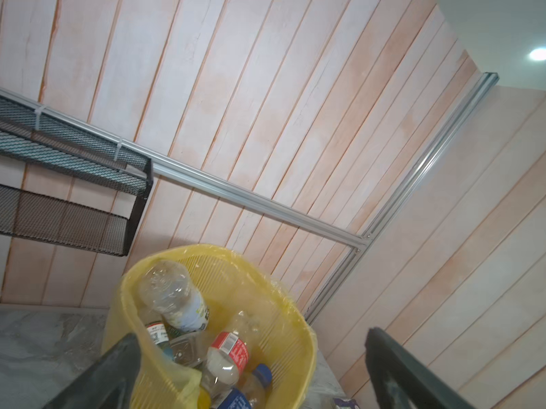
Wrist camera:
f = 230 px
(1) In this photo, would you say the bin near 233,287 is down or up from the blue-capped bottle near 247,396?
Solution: Up
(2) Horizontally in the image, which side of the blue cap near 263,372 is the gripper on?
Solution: Left
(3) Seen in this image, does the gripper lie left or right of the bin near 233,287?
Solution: Right
